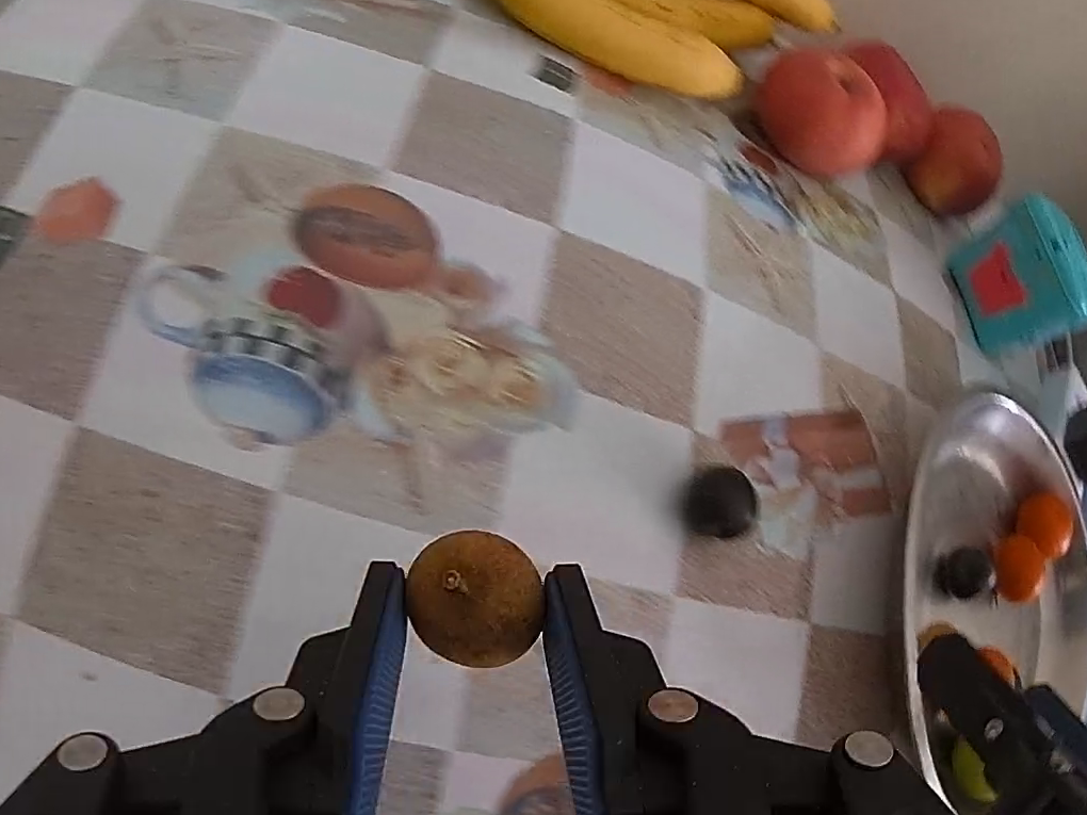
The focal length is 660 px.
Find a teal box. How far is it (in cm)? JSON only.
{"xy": [1015, 299], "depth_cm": 28.7}
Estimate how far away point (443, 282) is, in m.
0.221
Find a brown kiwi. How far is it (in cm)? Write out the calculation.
Position in the image: (475, 592)
Endpoints: (406, 599), (544, 599)
Span in the image = 544 - 406 = 138 px
Actual span ~ 2.4 cm
Depth = focal length * actual span / span in the image = 660 * 2.4 / 138 = 11.5 cm
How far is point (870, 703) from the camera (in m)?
0.216
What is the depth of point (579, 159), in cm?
25.5
